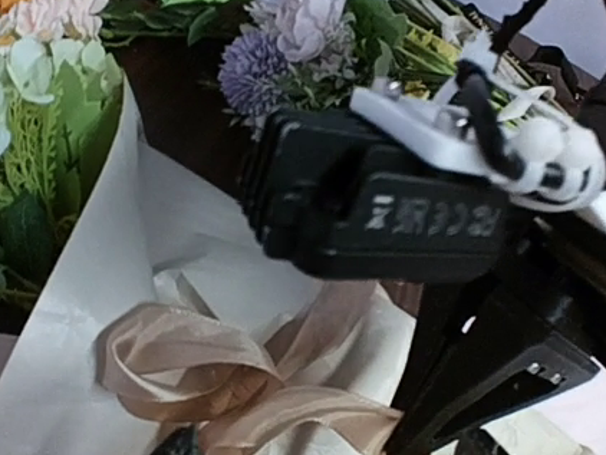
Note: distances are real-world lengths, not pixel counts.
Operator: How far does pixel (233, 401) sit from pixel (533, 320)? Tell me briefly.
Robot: 110mm
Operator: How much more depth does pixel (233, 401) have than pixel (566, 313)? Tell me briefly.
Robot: Something like 57mm.
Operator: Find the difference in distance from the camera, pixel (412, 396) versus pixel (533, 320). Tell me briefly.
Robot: Pixel (412, 396) is farther by 35mm.
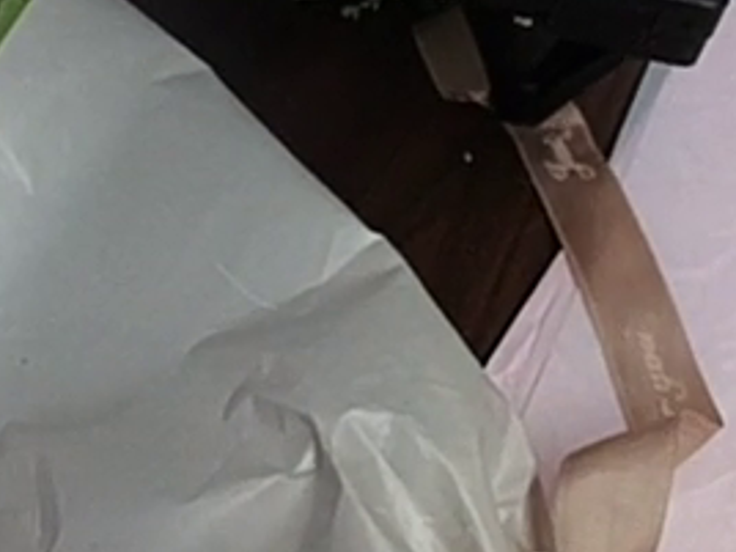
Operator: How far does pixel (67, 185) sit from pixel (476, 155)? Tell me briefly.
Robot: 139mm
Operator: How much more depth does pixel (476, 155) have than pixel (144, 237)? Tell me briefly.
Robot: Something like 51mm.
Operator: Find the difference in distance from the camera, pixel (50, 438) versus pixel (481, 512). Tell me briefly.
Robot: Pixel (50, 438) is farther by 34mm.
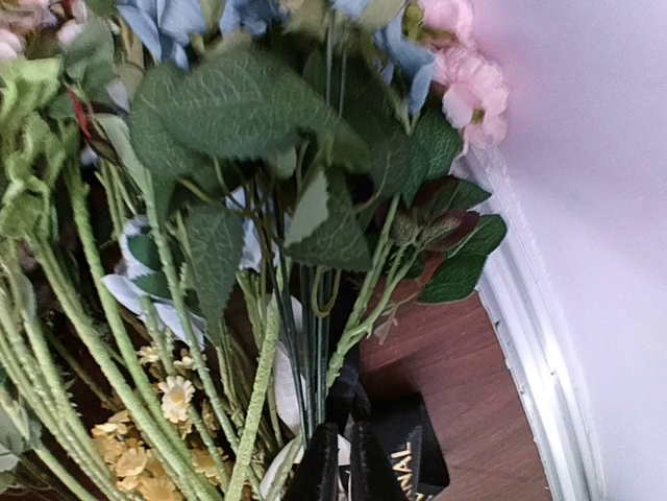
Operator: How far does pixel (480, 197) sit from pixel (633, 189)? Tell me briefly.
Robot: 83mm
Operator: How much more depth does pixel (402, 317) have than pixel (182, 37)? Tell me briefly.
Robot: Something like 87mm.
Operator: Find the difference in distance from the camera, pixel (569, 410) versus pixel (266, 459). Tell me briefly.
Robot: Pixel (569, 410) is farther by 36mm.
